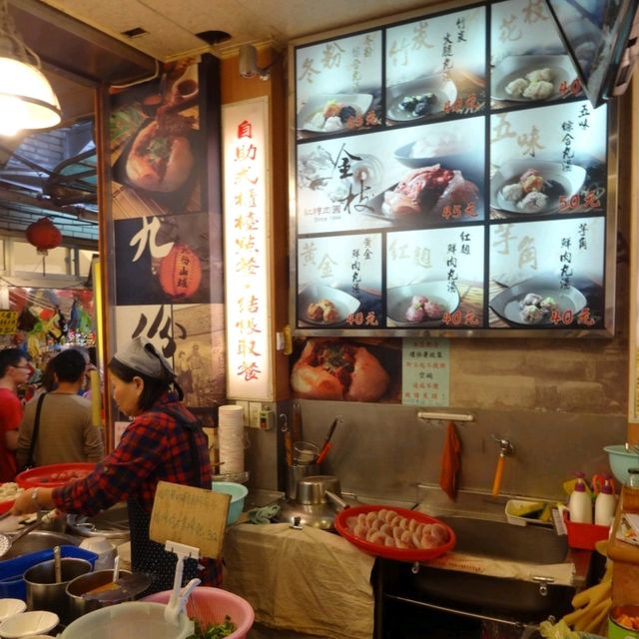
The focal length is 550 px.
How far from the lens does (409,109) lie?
2.94m

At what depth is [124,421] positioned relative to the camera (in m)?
3.63

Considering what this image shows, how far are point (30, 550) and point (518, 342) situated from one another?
246 centimetres

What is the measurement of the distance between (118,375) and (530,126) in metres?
2.23

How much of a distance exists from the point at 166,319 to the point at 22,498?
159 centimetres

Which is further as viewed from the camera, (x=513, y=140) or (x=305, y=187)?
(x=305, y=187)

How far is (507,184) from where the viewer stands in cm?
273

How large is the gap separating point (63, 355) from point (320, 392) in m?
1.89

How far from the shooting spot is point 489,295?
278cm

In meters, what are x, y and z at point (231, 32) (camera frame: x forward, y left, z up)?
(3.19, 0.51, 1.67)

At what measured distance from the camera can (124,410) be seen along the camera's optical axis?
7.29 ft

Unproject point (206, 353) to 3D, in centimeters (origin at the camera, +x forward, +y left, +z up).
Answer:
(338, 70, -21)

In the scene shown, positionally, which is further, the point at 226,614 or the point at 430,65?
the point at 430,65

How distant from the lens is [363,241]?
10.1 feet

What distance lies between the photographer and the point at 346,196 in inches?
123

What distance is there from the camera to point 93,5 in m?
2.91

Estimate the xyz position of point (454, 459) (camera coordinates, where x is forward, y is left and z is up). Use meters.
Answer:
(2.95, -0.73, -0.75)

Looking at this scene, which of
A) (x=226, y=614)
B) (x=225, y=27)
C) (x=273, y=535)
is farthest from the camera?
(x=225, y=27)

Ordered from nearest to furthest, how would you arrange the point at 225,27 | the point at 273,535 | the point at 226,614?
the point at 226,614, the point at 273,535, the point at 225,27

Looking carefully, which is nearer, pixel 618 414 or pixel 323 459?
pixel 618 414

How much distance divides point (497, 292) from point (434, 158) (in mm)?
785

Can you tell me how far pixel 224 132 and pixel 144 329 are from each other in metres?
1.36

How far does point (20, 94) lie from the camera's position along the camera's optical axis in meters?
2.10
